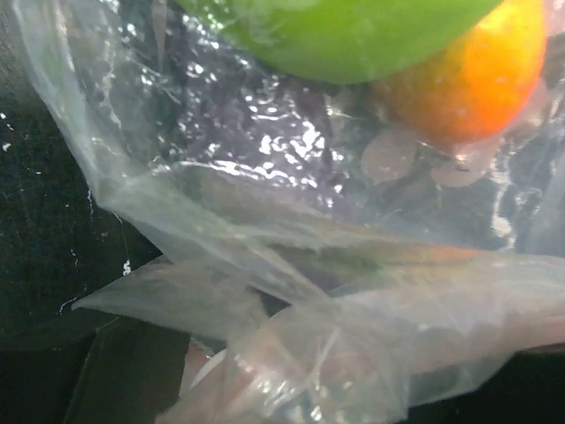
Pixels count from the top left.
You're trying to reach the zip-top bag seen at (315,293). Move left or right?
right
